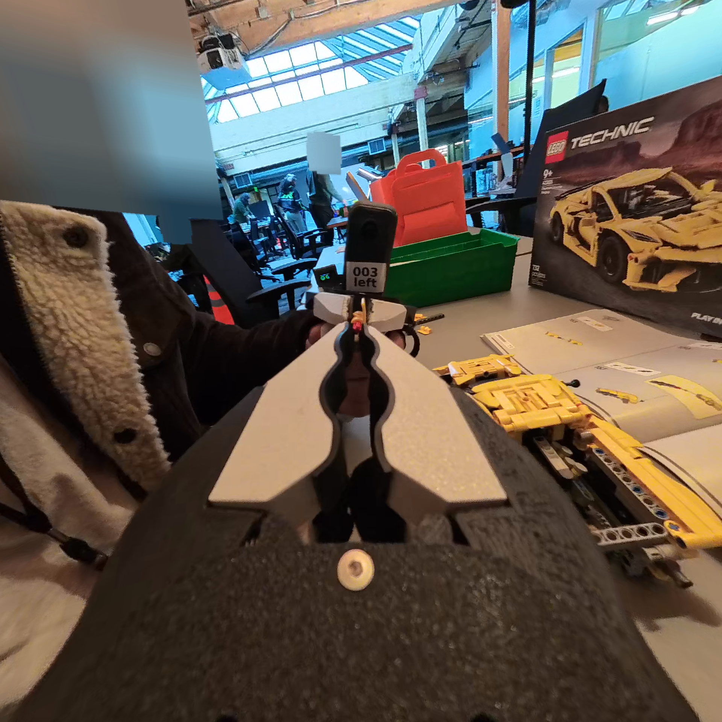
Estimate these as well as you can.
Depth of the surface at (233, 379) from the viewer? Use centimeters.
40 cm
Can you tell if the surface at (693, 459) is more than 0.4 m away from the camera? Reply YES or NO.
NO
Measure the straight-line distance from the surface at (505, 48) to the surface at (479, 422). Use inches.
229 in
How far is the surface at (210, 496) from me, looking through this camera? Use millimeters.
65 mm
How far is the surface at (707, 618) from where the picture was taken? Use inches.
6 in
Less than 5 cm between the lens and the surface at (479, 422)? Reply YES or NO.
NO
